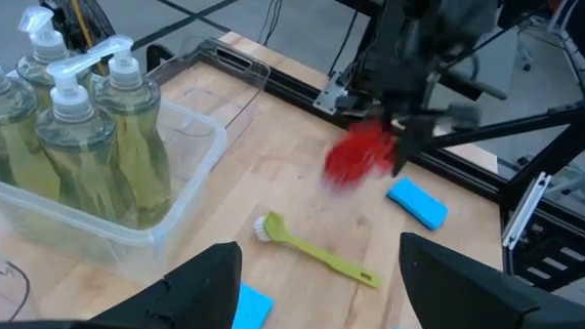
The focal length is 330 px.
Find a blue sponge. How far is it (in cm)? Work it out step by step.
Pixel: (405, 194)
Edges: (395, 184), (441, 221)
Apparent size = √((441 − 395)² + (221 − 184)²) = 59 px
Real size ≈ 10.3 cm
Depth = focal length × real size ÷ apparent size = 330 × 10.3 ÷ 59 = 57.6 cm
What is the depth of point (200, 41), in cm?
76.2
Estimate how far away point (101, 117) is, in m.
0.297
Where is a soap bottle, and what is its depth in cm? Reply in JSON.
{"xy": [75, 127], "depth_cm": 27.6}
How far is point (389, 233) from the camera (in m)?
0.560
